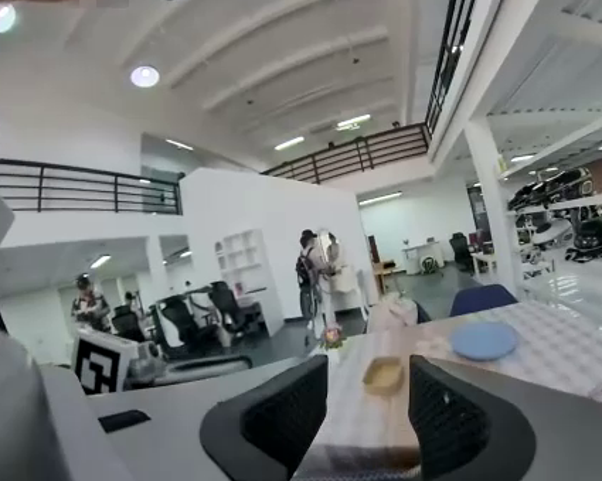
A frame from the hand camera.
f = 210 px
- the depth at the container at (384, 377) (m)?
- 0.603 meters
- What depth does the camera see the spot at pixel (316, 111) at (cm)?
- 673.6 centimeters
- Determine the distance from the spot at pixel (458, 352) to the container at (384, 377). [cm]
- 27.6 centimeters
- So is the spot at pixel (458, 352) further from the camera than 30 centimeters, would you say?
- Yep
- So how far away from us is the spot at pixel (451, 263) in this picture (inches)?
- 188.5 inches
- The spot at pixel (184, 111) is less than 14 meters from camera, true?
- Yep
